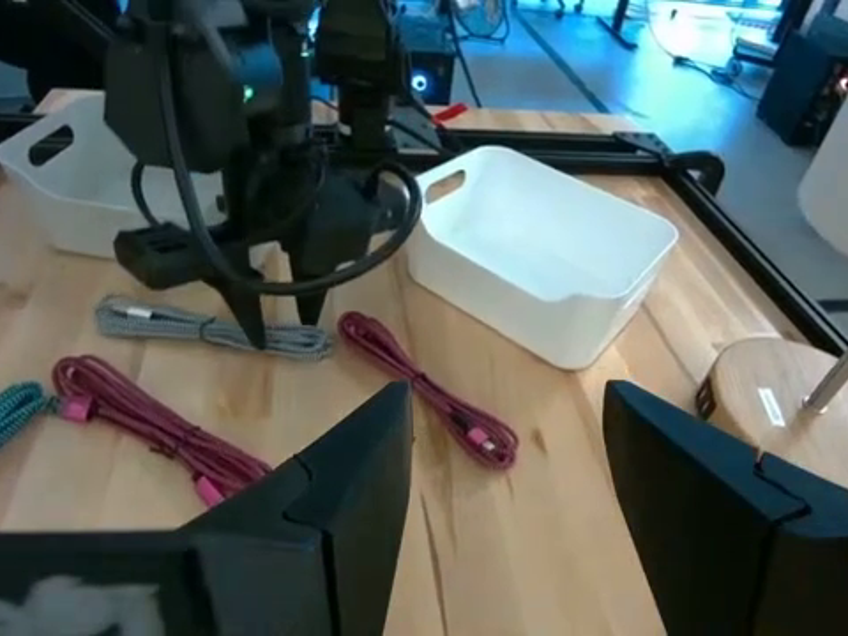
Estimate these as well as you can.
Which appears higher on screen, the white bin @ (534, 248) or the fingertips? the white bin @ (534, 248)
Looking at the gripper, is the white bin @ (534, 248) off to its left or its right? right
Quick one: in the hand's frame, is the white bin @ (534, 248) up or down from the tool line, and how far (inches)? 3.0 down
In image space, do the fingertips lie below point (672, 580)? no
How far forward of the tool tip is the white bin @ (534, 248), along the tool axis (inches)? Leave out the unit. 17.0
